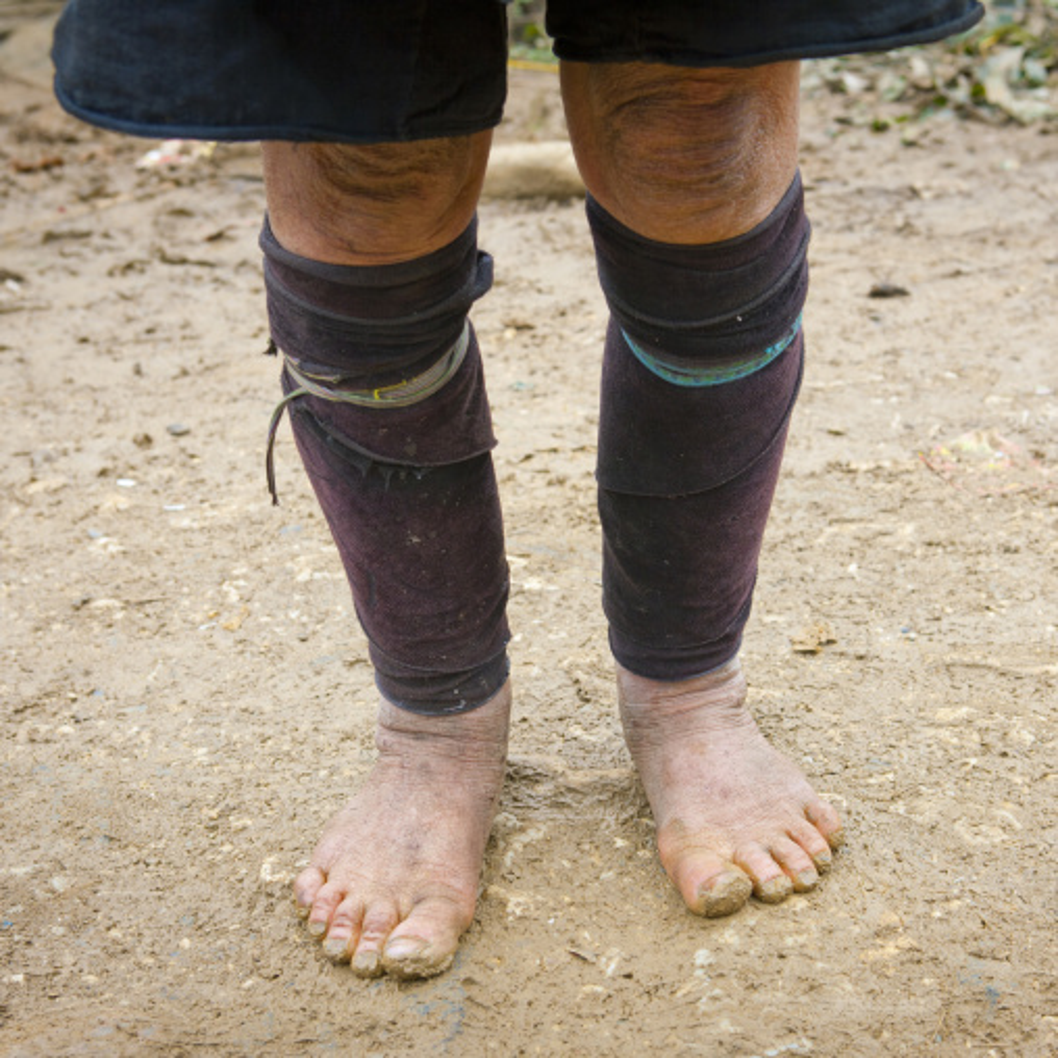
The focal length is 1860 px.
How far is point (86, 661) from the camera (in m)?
1.368
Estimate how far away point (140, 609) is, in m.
1.437
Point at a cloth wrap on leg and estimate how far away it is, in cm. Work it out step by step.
Pixel: (692, 430)
Endpoints: (667, 679), (796, 180)
Size in the image = √((796 − 667)² + (679 − 180)²) = 515 px
Physical size ≈ 29.0 cm
Distance = focal length × physical size ÷ size in the image = 1860 × 29.0 ÷ 515 = 104.7 cm
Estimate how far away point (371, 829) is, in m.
1.103
